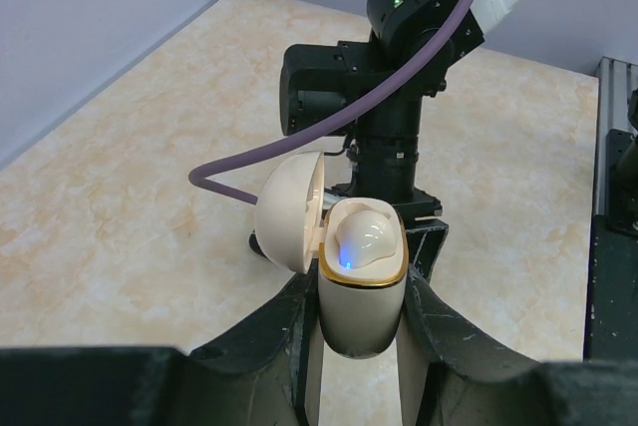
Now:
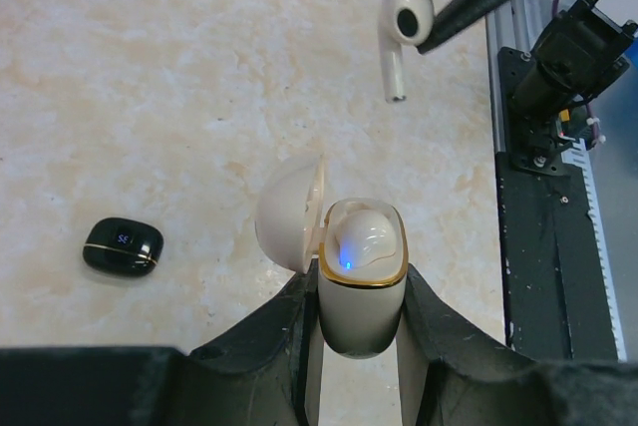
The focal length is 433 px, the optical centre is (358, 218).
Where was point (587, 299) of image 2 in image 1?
out of view
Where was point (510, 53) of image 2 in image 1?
[619, 134]
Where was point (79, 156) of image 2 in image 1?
[259, 182]
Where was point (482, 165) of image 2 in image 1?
[578, 223]
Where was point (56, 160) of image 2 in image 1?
[245, 183]
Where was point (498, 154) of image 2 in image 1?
[596, 216]
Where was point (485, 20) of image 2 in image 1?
[598, 107]
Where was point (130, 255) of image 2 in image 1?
hidden
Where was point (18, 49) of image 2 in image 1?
[237, 117]
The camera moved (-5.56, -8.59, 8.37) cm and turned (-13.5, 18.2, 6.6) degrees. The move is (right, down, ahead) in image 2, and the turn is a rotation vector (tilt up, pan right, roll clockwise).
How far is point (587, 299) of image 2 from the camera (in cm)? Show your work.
Match in image 1: out of view, so can't triangulate
Depth by eye ≈ 44.2 cm
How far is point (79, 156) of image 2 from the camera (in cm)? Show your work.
Match in image 1: (259, 182)
Lens distortion: small
Without the rotation = (259, 182) rotated by (13.5, -18.2, -6.6) degrees = (76, 85)
Parallax in y = 85 − 156 = -71 px
Pixels from centre = 85 − 218 = -133 px
Depth = (focal length × move down − pixels from centre × move ahead) / parallax = (433 × (-8.59) − (-133) × 8.37) / (-71) = (-3719.47 − (-1113.21)) / (-71) = -2606.26 / (-71) = 36.7 cm
